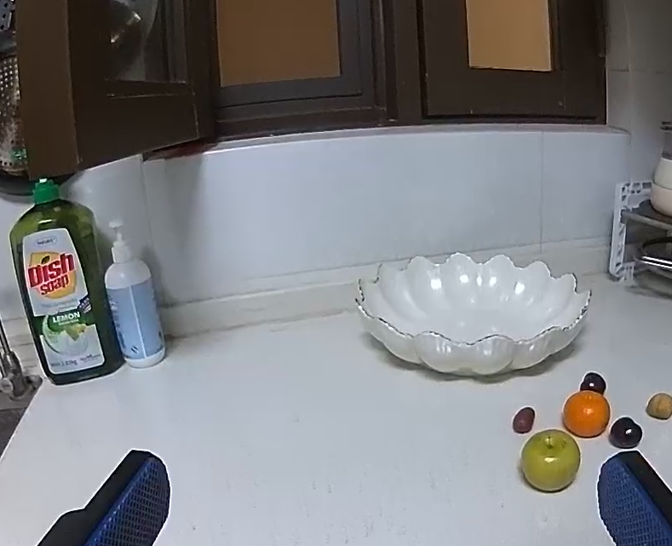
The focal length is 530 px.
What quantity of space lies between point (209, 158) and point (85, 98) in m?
0.287

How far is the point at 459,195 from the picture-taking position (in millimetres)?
753

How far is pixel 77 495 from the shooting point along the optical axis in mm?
399

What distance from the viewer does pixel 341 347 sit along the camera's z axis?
2.130 ft

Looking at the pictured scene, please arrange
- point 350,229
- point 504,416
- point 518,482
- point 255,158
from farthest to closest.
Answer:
point 350,229 > point 255,158 > point 504,416 > point 518,482

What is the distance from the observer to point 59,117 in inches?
14.61

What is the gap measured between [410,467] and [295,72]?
2.081 feet

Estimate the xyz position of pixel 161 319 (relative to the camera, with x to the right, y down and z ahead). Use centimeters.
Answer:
(-24.7, 6.3, 71.0)

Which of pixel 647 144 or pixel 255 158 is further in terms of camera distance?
pixel 647 144

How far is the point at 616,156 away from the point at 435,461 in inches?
25.39

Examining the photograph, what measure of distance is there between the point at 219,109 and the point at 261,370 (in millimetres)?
427

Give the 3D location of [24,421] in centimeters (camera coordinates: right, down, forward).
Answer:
(-37.1, 16.6, 52.0)

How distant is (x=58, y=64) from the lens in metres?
0.357

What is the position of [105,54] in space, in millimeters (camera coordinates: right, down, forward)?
(-209, -197, 408)

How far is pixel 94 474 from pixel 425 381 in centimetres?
35.4

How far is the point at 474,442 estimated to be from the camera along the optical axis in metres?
0.438

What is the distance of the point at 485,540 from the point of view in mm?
325

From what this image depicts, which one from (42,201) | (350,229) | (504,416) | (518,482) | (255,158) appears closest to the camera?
(518,482)

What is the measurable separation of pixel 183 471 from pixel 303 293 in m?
0.353

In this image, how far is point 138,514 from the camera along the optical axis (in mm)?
91

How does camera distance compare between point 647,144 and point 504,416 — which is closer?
point 504,416

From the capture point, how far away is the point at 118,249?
0.602 meters
